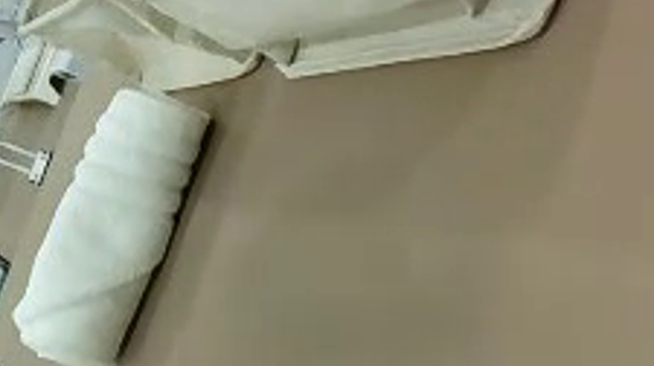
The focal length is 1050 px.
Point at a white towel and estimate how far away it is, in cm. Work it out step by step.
Pixel: (114, 219)
Edge pixels: (58, 360), (164, 96)
Apparent size = √((164 - 58)² + (360 - 96)²) = 284 px
True size ≈ 20.7 cm
Distance = focal length · true size / apparent size = 1050 · 20.7 / 284 = 76.5 cm
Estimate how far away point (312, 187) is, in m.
0.59
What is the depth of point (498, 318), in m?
0.40
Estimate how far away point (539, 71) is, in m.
0.43
